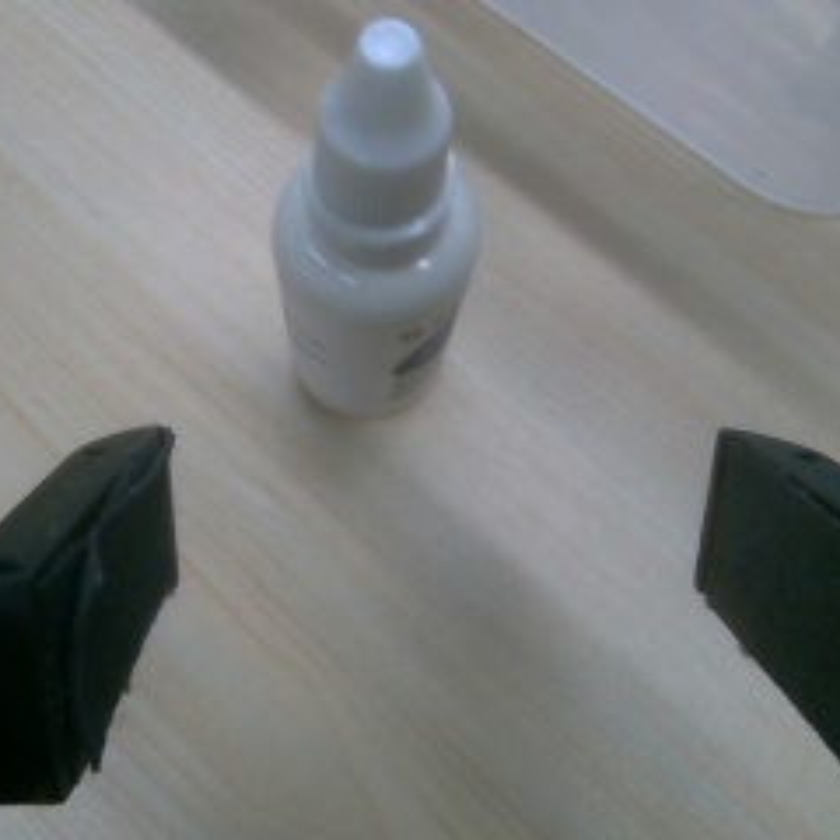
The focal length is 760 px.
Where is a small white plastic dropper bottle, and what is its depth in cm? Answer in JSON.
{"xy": [379, 236], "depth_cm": 9.7}
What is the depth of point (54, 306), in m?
0.157
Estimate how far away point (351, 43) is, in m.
0.178
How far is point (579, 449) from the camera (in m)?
0.153
